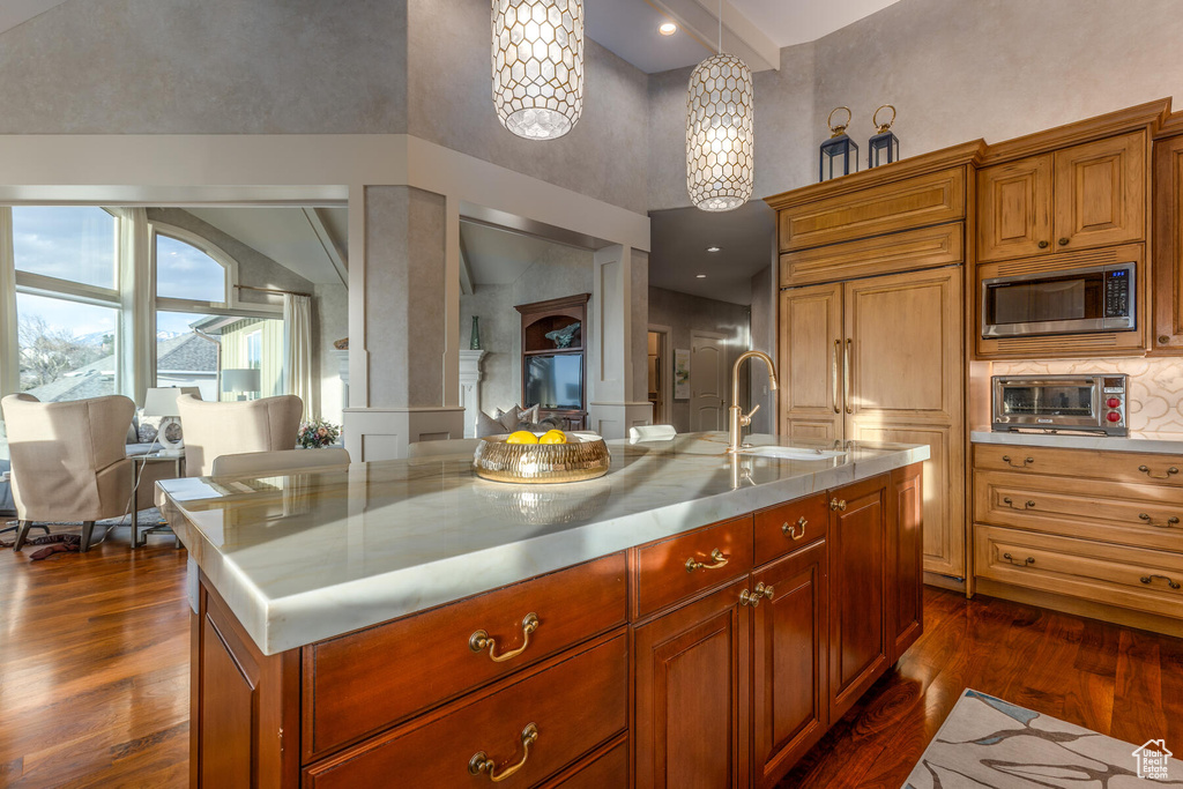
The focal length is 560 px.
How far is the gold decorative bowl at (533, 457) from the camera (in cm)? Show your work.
Edge pixels: (473, 462), (610, 455)
True size ≈ 30.8 cm
Size in the image = √((610 − 473)² + (462 − 455)²) = 137 px
Depth = focal length × true size ÷ size in the image = 560 × 30.8 ÷ 137 = 125.9 cm
